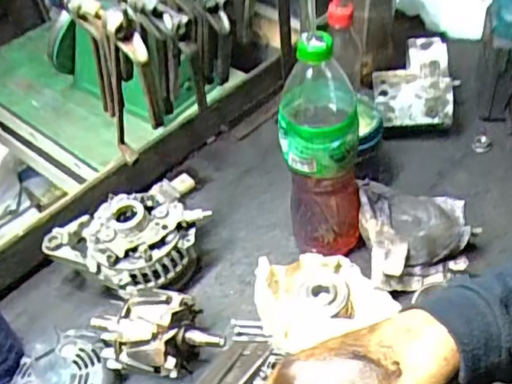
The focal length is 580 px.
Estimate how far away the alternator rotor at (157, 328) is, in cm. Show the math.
Endpoints: (100, 338), (225, 339)
Physical size ≈ 12.7 cm
Size in the image = √((225 − 100)² + (339 − 338)²) = 125 px
Depth = focal length × physical size / size in the image = 580 × 12.7 / 125 = 58.9 cm
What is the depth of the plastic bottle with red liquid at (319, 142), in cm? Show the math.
Endpoints: (318, 30), (322, 255)
Physical size ≈ 25.2 cm
Size in the image = √((322 − 318)² + (255 − 30)²) = 225 px
Depth = focal length × physical size / size in the image = 580 × 25.2 / 225 = 65.0 cm
